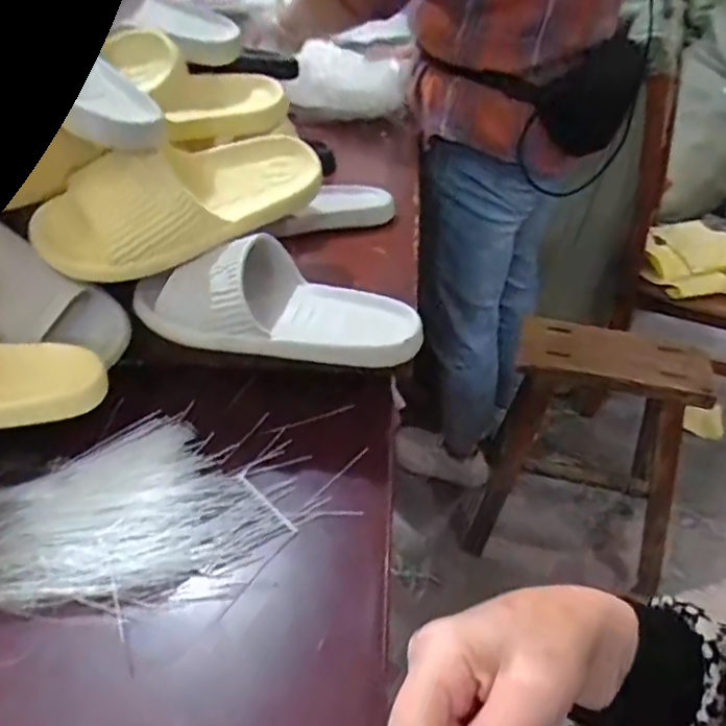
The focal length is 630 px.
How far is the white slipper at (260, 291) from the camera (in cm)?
55.3
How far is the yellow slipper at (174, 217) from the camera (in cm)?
57.3
